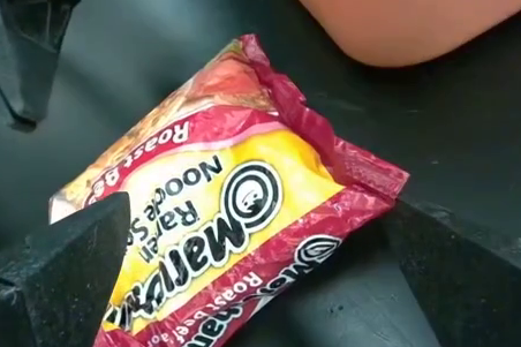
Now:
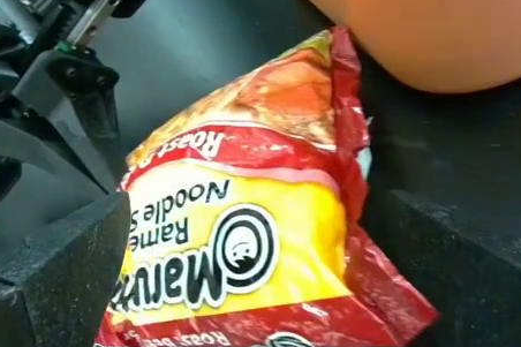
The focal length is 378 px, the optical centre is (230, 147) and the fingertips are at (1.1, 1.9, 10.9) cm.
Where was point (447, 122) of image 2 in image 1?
[381, 91]
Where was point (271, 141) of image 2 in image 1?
[234, 111]
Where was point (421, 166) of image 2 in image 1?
[358, 125]
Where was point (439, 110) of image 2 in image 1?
[377, 83]
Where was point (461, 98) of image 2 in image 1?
[393, 73]
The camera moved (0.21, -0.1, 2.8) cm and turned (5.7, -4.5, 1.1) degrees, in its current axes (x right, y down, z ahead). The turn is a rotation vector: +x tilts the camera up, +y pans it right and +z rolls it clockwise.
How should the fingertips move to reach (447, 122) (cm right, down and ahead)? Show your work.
Match in image 1: (381, 91)
Lens distortion: small
Corrected for the turn = (381, 91) rotated by (-5.7, 4.5, -1.1) degrees = (414, 124)
Parallax in x = 414 - 447 = -33 px
Pixels from centre = 414 - 230 = 184 px
Depth = (focal length * move right - pixels from centre * move ahead) / parallax = (378 * 0.21 - 184 * 2.8) / (-33) = (79.38 - 515.2) / (-33) = -435.82 / (-33) = 13.2 cm
Right of the camera = (x - centre x) * depth / focal length = (447 - 230) * 13.2 / 378 = 7.6 cm
Down from the camera = (y - centre y) * depth / focal length = (122 - 147) * 13.2 / 378 = -0.9 cm
From the fingertips = (right, down, depth) - fingertips = (7.6, -0.9, 13.2) - (1.1, 1.9, 10.9) = (6.5, -2.8, 2.3) cm
Between the fingers? no
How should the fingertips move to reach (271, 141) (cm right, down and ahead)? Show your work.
Match in image 1: (234, 111)
Lens distortion: small
Corrected for the turn = (234, 111) rotated by (-5.7, 4.5, -1.1) degrees = (263, 148)
Parallax in x = 263 - 271 = -8 px, too small to triangulate
Depth by eye: about 12.0 cm
Right of the camera = (x - centre x) * depth / focal length = (271 - 230) * 12.0 / 378 = 1.3 cm
Down from the camera = (y - centre y) * depth / focal length = (141 - 147) * 12.0 / 378 = -0.2 cm
From the fingertips = (right, down, depth) - fingertips = (1.3, -0.2, 12.0) - (1.1, 1.9, 10.9) = (0.2, -2.1, 1.1) cm
Between the fingers? no
